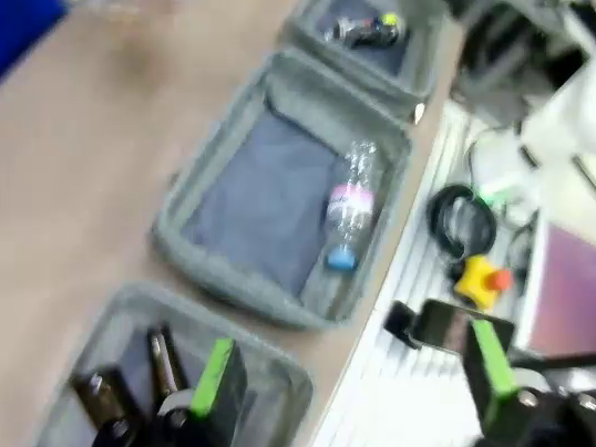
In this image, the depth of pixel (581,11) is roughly 1.345 metres.
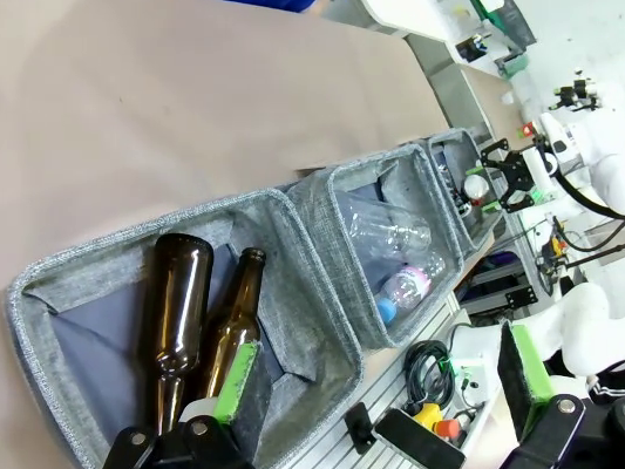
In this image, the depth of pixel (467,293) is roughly 2.432 metres.
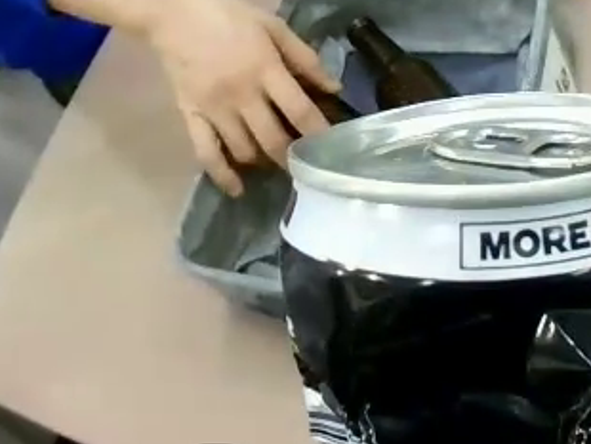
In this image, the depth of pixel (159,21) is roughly 0.468 metres.
